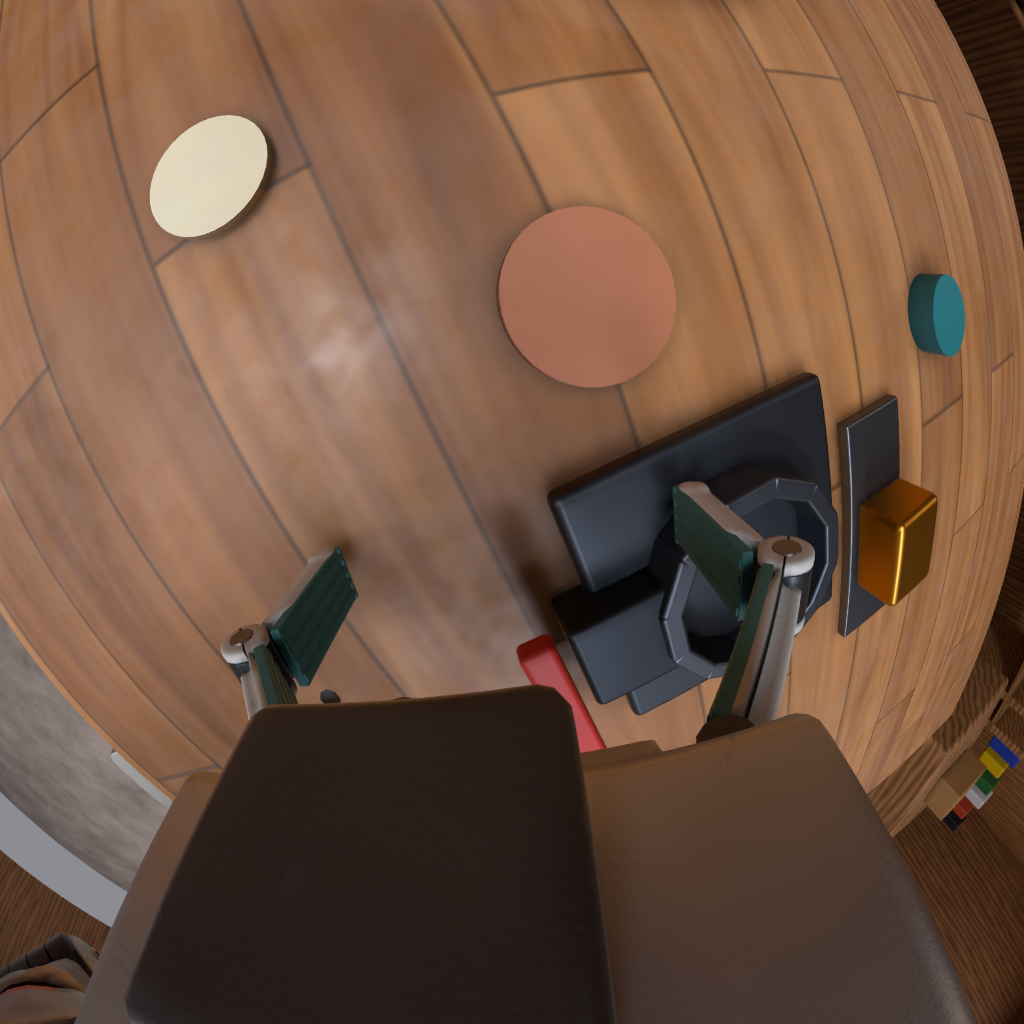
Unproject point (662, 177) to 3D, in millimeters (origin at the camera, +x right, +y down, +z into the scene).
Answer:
(67, -148, 154)

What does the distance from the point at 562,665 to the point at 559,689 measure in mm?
12

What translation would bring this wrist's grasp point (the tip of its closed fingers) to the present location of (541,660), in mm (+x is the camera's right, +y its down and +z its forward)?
(13, 41, -11)

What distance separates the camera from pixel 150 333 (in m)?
0.139

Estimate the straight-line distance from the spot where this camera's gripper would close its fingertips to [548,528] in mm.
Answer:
39

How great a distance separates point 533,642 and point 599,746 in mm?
71

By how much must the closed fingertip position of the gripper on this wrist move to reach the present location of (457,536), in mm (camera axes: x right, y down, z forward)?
(-22, -3, 27)

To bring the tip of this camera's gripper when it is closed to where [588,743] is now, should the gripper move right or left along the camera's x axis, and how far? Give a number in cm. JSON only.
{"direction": "right", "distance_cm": 3.7}

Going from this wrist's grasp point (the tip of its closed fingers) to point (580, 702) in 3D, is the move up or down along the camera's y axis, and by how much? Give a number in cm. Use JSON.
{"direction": "down", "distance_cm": 6.5}

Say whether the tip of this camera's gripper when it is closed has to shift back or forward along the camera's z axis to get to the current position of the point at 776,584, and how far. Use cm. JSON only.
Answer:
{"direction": "back", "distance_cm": 7.5}

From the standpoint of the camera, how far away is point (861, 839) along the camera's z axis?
0.089 ft

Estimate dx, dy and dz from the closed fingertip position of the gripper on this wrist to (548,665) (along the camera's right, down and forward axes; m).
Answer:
(0.016, 0.044, -0.009)

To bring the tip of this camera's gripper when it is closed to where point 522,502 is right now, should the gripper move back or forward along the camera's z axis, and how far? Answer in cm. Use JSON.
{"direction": "forward", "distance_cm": 2.7}

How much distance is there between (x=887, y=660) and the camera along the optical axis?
13.25 inches

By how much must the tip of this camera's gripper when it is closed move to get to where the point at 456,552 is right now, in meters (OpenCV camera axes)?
(-0.023, 0.004, 0.030)

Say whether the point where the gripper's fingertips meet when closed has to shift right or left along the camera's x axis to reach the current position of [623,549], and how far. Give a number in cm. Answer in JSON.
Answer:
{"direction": "right", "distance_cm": 5.3}

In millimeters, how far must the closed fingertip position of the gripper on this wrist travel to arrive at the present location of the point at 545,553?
43

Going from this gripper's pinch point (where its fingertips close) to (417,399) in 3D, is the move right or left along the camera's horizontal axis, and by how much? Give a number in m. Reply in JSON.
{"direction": "left", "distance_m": 0.036}

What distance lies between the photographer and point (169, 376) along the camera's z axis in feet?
0.487
